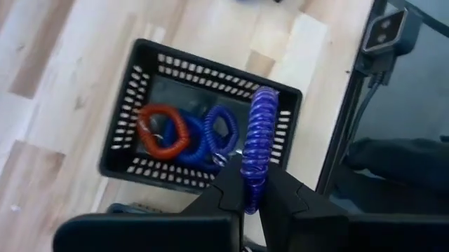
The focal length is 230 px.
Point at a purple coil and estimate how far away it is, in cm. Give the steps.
Position in the image: (256, 153)
Edges: (246, 212), (268, 87)
Size in the image = sqrt((268 - 246)^2 + (212 - 87)^2) = 127 px
True size: about 4.8 cm
Depth = focal length * true size / size in the image = 230 * 4.8 / 127 = 8.7 cm
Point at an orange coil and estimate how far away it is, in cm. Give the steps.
Position in the image: (163, 153)
Edges: (149, 104), (175, 156)
Size in the image = sqrt((175 - 149)^2 + (156 - 104)^2) = 58 px
True size: about 5.7 cm
Depth = focal length * true size / size in the image = 230 * 5.7 / 58 = 22.6 cm
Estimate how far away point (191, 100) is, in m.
0.243
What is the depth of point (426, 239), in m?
0.036
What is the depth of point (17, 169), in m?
0.209
